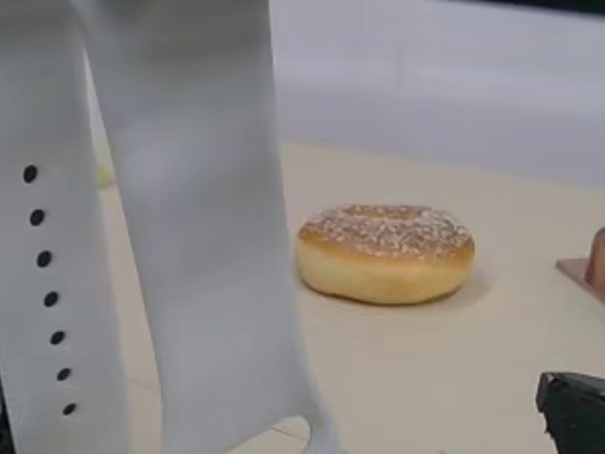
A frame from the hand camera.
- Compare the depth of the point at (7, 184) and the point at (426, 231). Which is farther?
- The point at (426, 231).
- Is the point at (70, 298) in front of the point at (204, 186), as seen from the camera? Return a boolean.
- False
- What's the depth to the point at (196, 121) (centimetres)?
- 10.7 centimeters.
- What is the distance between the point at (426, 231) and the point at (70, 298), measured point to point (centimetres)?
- 30.8 centimeters.
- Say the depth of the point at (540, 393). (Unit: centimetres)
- 10.8 centimeters.
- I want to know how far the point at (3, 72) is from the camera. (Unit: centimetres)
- 11.4 centimeters.
